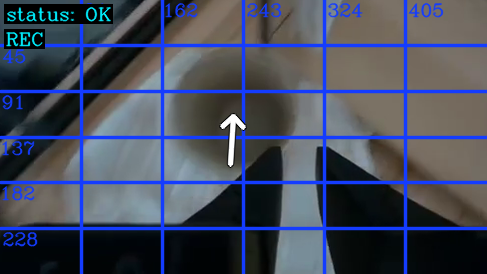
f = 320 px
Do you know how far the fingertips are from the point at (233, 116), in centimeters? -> about 24.5 cm
